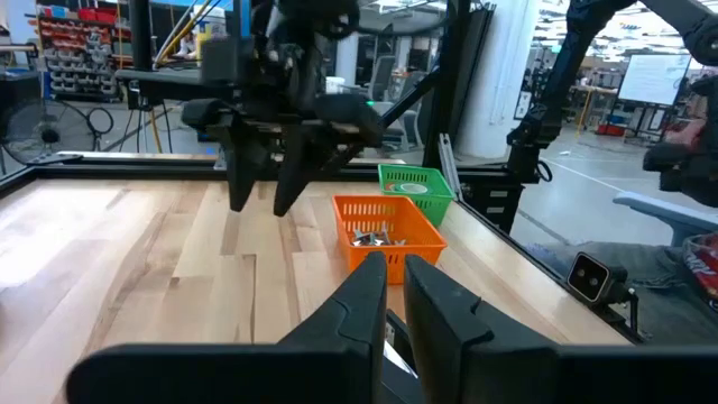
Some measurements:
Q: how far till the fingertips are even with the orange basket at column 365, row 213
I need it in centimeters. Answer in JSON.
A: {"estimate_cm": 38.8}
